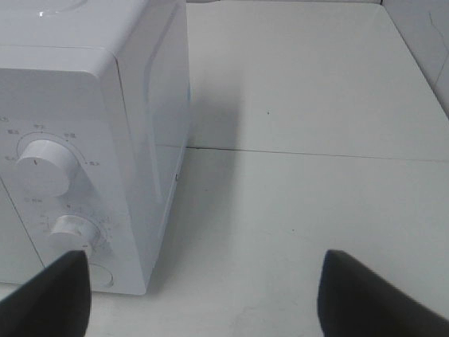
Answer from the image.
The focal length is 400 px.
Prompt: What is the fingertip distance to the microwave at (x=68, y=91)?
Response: My estimate: 0.162 m.

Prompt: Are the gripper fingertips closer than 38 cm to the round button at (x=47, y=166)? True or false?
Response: True

